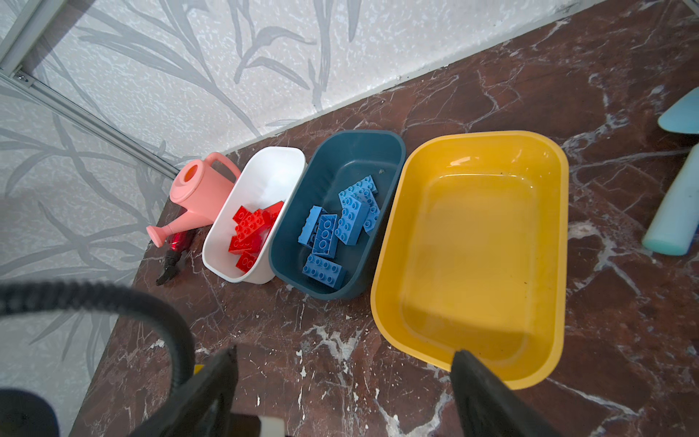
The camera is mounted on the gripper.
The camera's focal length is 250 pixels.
Q1. Tell me the along-axis distance from the gripper's tips to the glossy rounded yellow tub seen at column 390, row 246. [inches]
A1. ~7.4 inches

Q2. Side of the glossy rounded yellow tub with respect to the end effector: left or right?
A2. right

